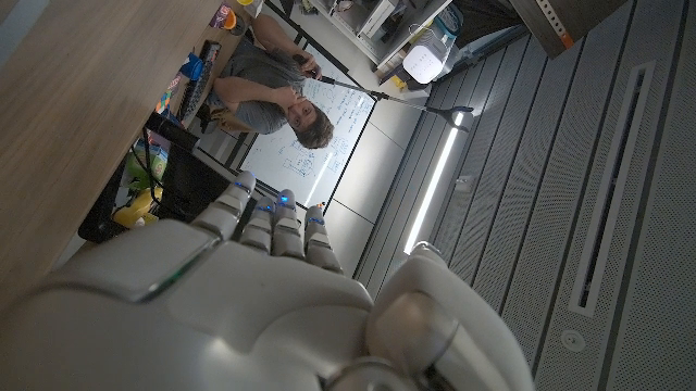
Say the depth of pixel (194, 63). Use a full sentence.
The distance from the camera to pixel (194, 63) is 0.678 m.
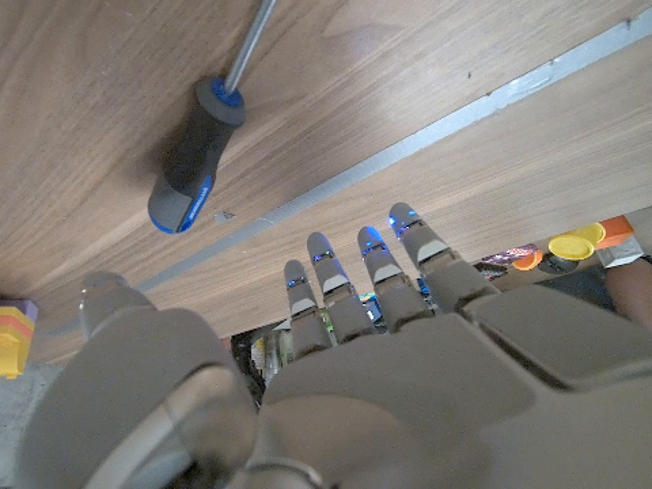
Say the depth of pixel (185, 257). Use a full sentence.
The distance from the camera to pixel (185, 257) is 0.221 m.
